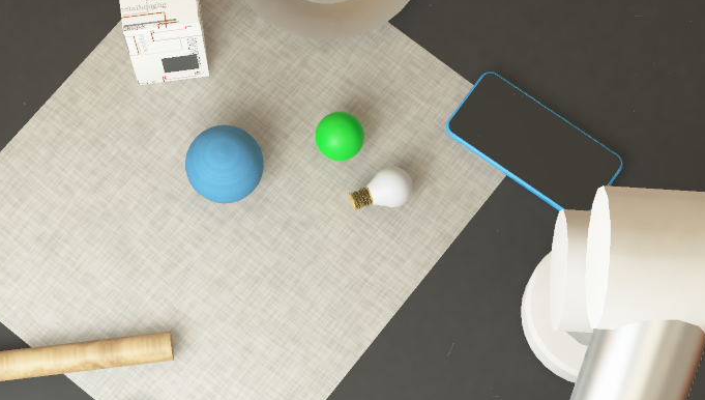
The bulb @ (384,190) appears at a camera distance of 4.3 ft.
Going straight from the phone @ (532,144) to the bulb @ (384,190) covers 0.5 ft.
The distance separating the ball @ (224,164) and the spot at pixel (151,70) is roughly 0.4 ft.
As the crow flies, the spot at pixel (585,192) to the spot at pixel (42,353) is 1.6 ft.
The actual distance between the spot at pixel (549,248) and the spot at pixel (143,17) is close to 1.3 ft.
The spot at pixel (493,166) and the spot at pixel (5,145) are 1.4 ft apart.
